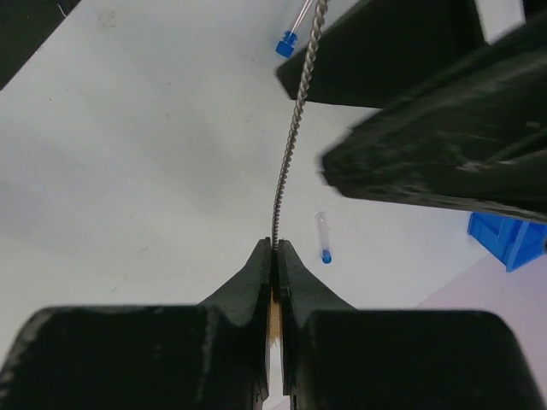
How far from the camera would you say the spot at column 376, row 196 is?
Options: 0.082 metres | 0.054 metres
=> 0.082 metres
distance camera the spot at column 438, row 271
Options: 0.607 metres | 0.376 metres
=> 0.607 metres
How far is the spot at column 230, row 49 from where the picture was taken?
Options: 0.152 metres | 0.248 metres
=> 0.248 metres
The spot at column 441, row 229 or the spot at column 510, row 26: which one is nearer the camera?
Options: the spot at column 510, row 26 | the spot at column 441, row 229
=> the spot at column 510, row 26
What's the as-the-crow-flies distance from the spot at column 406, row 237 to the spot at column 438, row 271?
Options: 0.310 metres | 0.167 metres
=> 0.167 metres
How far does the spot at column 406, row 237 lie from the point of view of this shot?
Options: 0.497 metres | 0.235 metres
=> 0.497 metres
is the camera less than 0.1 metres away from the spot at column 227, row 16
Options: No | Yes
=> No
